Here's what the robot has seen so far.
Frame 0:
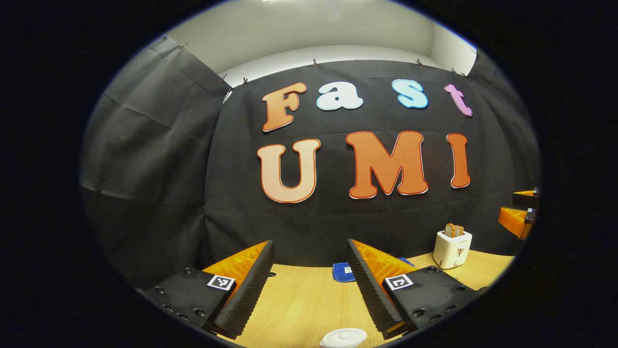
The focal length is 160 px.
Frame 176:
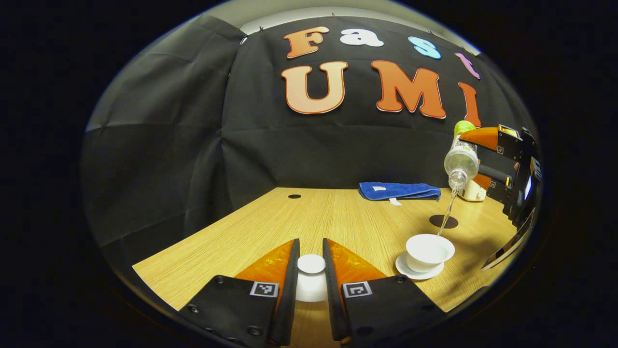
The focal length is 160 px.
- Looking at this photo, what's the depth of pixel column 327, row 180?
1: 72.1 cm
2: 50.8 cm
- 1
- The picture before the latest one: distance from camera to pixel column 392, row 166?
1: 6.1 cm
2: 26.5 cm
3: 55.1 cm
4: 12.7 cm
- 3
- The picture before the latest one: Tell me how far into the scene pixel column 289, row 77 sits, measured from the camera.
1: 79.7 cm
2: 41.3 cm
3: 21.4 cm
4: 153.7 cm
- 1
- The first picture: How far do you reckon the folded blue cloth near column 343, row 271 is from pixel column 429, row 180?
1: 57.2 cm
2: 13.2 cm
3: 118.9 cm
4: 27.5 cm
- 1
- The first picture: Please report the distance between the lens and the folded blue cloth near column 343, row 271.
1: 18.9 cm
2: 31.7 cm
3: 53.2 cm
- 3
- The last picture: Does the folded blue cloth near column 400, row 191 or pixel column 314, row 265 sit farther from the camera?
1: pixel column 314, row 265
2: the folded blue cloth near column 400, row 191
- 2
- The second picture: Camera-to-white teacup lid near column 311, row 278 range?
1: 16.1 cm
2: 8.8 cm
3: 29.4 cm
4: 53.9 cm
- 2
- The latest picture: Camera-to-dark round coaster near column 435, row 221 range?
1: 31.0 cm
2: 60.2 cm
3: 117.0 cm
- 1
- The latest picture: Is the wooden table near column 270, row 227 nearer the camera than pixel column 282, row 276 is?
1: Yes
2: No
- 2
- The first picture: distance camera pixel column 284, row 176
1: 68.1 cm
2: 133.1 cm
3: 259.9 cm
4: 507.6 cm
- 1
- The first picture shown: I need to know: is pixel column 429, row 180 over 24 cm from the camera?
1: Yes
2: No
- 1
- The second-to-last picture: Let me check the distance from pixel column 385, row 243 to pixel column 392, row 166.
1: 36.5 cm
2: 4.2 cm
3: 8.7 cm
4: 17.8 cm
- 1
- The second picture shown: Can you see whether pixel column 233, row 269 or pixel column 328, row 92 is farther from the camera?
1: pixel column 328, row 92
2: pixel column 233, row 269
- 1
